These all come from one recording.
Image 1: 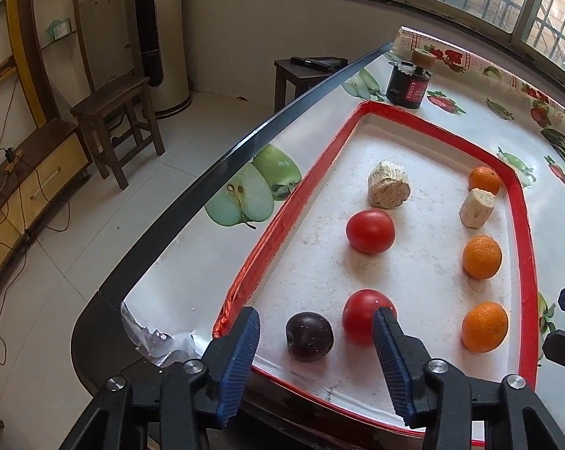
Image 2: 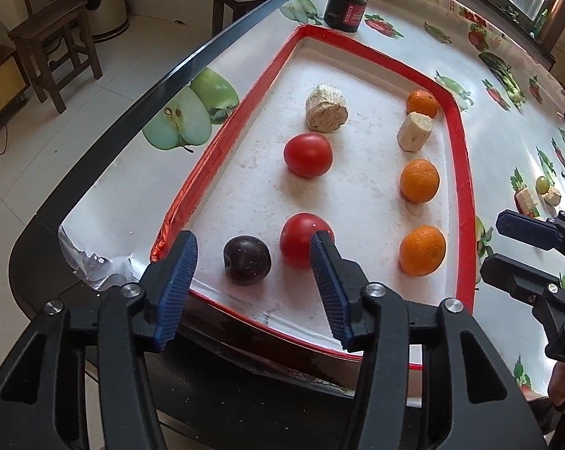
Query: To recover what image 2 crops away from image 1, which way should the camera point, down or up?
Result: Up.
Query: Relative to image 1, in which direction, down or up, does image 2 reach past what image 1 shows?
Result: Down.
